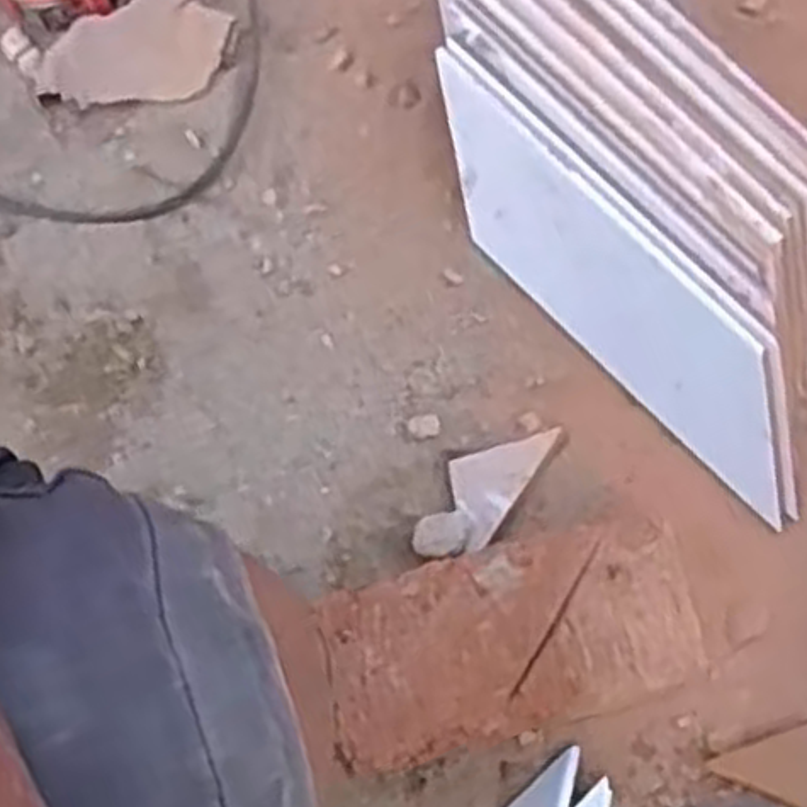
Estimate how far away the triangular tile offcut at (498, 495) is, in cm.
62.5
